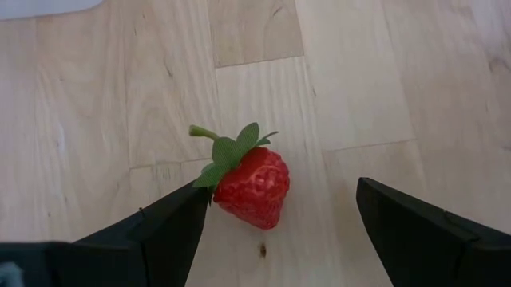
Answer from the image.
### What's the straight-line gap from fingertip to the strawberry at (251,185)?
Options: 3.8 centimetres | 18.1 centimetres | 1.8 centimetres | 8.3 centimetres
1.8 centimetres

